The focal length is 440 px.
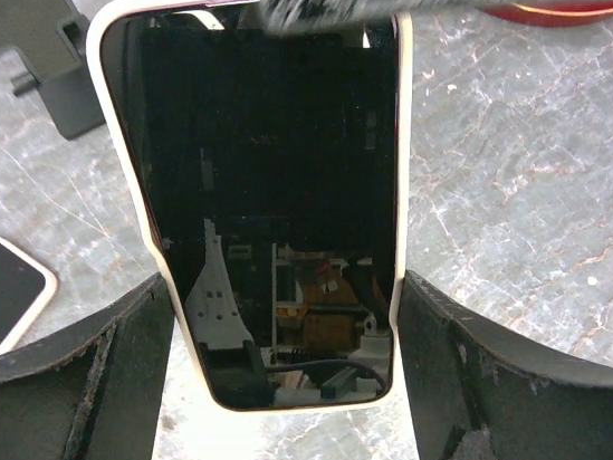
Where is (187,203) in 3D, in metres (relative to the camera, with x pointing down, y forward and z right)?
(-0.007, 0.121, -0.033)

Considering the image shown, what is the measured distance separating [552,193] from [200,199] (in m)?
0.353

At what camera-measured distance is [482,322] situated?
0.100 metres

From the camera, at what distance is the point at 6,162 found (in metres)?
0.369

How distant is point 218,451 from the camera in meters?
0.318

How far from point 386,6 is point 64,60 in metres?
0.325

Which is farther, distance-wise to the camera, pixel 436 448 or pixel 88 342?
pixel 436 448

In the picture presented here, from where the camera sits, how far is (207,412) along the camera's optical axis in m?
0.324

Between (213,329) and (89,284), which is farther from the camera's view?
(89,284)

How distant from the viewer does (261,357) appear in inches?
6.09

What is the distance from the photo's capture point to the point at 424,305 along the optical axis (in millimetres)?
115

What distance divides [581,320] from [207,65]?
365mm

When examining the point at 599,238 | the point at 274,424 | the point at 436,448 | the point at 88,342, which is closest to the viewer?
the point at 88,342

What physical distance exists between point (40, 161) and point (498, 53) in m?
0.427

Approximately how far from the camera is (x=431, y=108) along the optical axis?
0.396 m

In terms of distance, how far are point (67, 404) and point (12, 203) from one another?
360 mm

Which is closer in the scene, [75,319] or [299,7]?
[299,7]

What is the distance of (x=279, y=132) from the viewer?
11.1 cm

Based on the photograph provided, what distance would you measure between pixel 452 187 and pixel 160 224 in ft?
1.002

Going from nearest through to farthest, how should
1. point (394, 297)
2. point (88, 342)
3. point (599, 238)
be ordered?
point (88, 342) → point (394, 297) → point (599, 238)

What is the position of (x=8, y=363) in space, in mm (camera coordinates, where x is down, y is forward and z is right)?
(23, 74, -52)

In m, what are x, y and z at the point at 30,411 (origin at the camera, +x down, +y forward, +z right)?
(0.026, 0.062, -0.040)

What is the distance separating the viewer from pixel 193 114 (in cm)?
10.7
